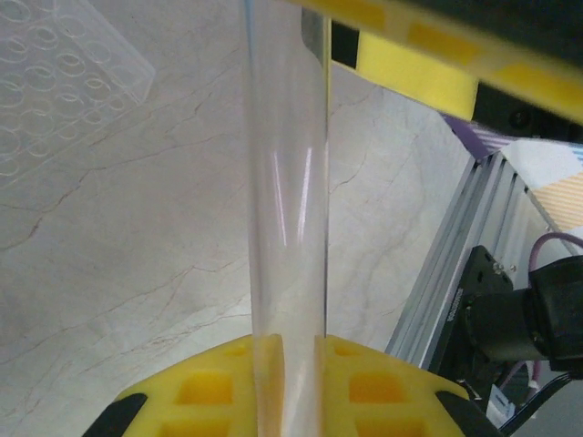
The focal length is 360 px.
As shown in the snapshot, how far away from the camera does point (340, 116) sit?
366mm

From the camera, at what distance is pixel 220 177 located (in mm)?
265

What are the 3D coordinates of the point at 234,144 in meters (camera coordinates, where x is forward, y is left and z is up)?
(0.281, 0.041, 0.059)

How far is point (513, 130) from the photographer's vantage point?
10.9 cm

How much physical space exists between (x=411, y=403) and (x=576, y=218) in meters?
0.651

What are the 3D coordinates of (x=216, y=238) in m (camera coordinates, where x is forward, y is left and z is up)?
(0.247, 0.048, -0.013)

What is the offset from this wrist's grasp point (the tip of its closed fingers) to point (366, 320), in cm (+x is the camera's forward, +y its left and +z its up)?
(20.1, -6.5, -4.8)

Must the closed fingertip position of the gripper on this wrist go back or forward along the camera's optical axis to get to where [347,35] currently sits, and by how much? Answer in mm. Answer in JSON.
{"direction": "forward", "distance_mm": 20}

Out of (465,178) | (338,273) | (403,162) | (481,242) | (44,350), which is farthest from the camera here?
(465,178)

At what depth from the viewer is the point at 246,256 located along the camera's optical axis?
0.254 metres

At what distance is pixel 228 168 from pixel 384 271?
0.167 m

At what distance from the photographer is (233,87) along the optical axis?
300mm

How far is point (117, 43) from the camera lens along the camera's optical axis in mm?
255

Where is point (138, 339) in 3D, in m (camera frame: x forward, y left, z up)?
(0.200, 0.084, -0.067)

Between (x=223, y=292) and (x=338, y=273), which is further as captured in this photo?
(x=338, y=273)

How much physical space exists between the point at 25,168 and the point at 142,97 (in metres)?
0.090

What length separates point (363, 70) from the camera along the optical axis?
0.114 meters

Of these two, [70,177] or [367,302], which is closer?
[70,177]

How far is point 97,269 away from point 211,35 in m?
0.219

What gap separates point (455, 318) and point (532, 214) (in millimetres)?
305

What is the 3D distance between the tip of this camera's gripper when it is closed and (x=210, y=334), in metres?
0.143

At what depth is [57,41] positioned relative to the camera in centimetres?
23.1

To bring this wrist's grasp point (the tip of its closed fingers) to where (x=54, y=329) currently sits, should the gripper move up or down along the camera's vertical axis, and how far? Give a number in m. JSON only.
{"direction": "down", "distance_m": 0.021}

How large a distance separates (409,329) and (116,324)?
24.0 cm

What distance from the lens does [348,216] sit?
1.059 ft

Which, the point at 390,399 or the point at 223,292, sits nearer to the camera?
the point at 390,399

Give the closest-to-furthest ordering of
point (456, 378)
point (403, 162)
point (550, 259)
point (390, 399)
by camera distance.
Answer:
point (390, 399)
point (456, 378)
point (403, 162)
point (550, 259)
